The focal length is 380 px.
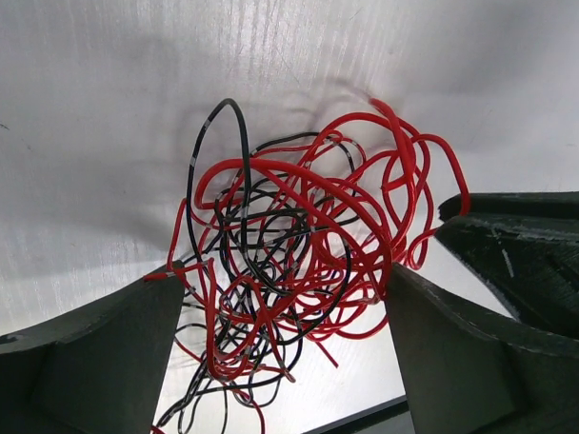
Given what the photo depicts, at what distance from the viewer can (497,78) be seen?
0.175 metres

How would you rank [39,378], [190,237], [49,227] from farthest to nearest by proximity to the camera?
[190,237]
[49,227]
[39,378]

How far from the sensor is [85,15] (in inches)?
3.81

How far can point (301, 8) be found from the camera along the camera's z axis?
0.119m

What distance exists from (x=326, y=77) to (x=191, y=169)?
0.193ft

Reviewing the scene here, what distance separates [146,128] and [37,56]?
0.033m

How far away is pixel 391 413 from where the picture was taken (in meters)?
0.392

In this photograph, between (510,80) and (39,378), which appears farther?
(510,80)

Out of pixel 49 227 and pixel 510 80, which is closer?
pixel 49 227

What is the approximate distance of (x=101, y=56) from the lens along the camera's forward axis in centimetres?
10.3

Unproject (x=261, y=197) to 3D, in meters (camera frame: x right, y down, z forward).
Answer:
(-0.012, -0.008, 0.153)

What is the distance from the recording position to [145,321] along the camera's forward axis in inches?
4.23

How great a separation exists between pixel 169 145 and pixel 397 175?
4.25 inches

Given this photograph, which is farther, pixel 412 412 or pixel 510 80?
pixel 510 80

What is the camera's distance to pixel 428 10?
0.139 meters

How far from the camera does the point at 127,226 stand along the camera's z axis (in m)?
0.135

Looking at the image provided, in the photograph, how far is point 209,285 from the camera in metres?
0.165

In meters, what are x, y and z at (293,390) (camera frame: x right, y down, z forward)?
(0.003, 0.125, 0.264)

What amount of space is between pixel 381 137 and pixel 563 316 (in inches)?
3.74

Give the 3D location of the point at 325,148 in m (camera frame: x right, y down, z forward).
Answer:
(0.015, -0.028, 0.155)

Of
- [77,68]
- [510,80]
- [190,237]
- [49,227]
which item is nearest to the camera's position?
[77,68]

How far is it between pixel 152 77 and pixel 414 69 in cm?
10.1

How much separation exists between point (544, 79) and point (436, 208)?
0.082 meters
